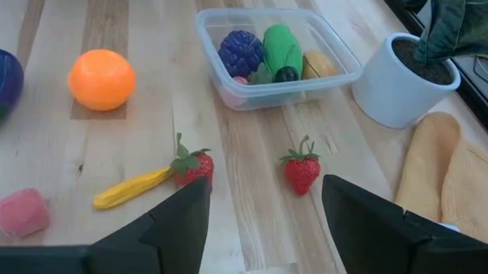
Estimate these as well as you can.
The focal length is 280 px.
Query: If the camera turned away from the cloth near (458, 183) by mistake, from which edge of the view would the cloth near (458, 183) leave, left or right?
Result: right
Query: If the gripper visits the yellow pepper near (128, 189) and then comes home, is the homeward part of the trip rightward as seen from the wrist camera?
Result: yes
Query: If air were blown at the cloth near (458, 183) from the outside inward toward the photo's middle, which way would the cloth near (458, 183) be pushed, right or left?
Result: left
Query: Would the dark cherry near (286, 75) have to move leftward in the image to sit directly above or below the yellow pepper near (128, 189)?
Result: yes
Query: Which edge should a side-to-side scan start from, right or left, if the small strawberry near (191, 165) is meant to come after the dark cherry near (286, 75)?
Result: right
